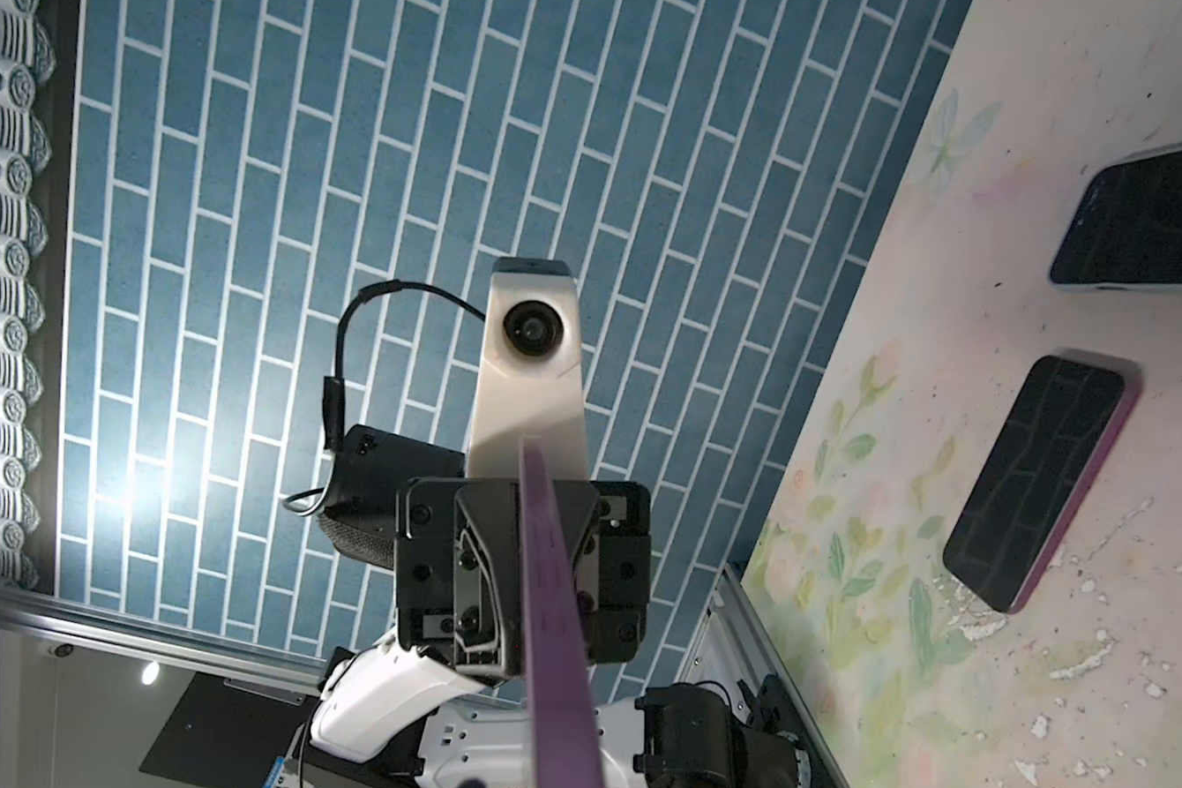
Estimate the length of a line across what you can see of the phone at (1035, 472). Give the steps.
Physical size ≈ 6.6 cm
Edges: (991, 448), (1082, 497)
Size in the image = sqrt((1082 - 991)^2 + (497 - 448)^2) = 103 px
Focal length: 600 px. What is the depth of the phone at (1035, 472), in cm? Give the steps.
Distance from the camera = focal length * physical size / size in the image = 600 * 6.6 / 103 = 38.4 cm
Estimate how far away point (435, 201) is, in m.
0.644
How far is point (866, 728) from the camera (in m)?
0.469
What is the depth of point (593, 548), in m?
0.227
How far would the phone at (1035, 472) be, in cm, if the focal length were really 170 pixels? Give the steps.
Distance from the camera = focal length * physical size / size in the image = 170 * 6.6 / 103 = 10.9 cm
